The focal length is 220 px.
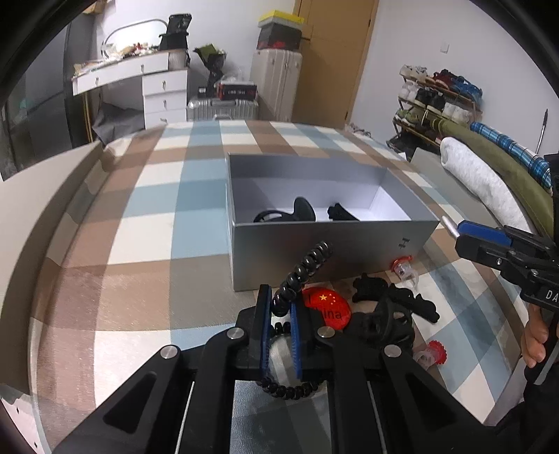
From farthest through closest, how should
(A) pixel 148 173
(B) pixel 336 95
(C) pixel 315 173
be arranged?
(B) pixel 336 95, (A) pixel 148 173, (C) pixel 315 173

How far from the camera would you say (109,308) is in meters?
0.120

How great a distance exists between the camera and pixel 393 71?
138.5 centimetres

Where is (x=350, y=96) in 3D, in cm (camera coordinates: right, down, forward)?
(80.8, -162.4, 196.9)

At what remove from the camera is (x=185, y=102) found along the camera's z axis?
1241 millimetres

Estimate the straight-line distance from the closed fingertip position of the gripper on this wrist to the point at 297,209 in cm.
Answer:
7.2

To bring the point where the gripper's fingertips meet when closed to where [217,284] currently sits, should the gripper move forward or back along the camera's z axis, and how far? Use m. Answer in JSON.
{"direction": "forward", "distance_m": 0.027}

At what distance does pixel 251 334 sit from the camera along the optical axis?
0.080 m

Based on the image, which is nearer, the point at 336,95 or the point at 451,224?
the point at 451,224

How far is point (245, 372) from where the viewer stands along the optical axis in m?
0.066

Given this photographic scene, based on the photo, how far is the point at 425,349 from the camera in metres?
0.128

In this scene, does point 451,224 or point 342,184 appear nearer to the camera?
point 451,224

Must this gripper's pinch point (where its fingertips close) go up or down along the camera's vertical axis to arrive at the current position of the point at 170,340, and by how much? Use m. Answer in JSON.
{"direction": "down", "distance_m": 0.033}

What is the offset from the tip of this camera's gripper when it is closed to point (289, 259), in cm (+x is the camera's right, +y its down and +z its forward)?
(0.7, -2.1, 0.9)

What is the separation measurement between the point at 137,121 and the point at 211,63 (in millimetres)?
749

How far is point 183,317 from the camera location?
133mm

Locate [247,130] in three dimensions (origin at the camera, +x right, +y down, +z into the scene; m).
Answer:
(-0.071, -0.240, 0.431)

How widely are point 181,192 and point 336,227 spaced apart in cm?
19.1

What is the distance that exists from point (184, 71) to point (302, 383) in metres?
1.711

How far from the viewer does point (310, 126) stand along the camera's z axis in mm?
536

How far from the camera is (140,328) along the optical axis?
0.118 meters

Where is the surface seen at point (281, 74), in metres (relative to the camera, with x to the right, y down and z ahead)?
(0.015, -1.217, 1.251)

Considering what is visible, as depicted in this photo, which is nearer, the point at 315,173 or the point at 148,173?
the point at 315,173

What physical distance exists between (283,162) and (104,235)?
7.74 inches

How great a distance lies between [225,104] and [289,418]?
4.841ft

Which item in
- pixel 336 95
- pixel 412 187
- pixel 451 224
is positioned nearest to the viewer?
pixel 451 224

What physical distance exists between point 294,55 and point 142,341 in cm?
177.0
